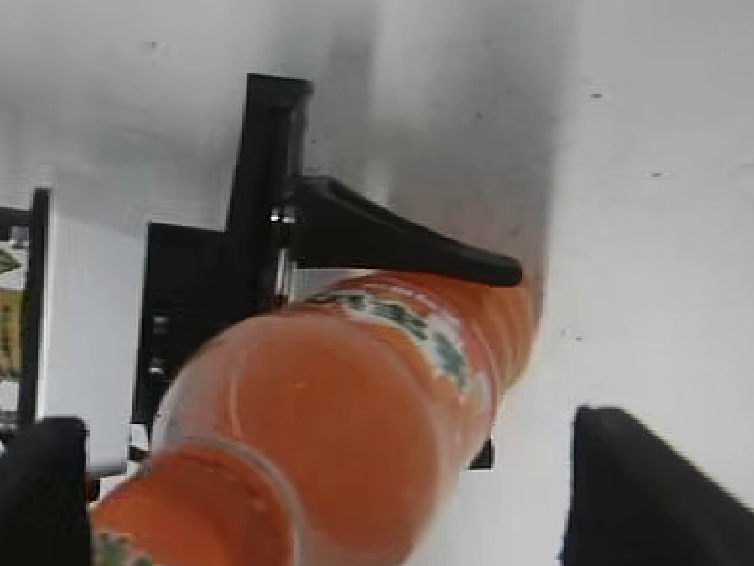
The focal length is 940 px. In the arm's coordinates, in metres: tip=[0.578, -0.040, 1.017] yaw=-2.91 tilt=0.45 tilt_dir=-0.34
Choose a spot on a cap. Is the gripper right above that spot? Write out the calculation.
Cap: pixel (190, 563)
Where the gripper would land: (567, 233)
Gap right in the image ~ -0.021 m
Gap up in the image ~ -0.017 m
Image right, in the arm's axes = (cos(yaw), sin(yaw)) = (cos(-2.91), sin(-2.91)) = (-0.973, -0.230)
Image up, in the arm's axes = (-sin(yaw), cos(yaw)) = (0.230, -0.973)
Move = gap right * image right + gap up * image up = -0.021 * (-0.973, -0.230) + (-0.017) * (0.230, -0.973) = (0.017, 0.021) m
New position = tip + move = (0.578, -0.040) + (0.017, 0.021) = (0.595, -0.019) m
Distance to move = sqrt(0.017**2 + 0.021**2) = 0.027 m
Lined up (within 0.02 m)? 0.027 >= 0.02, so no
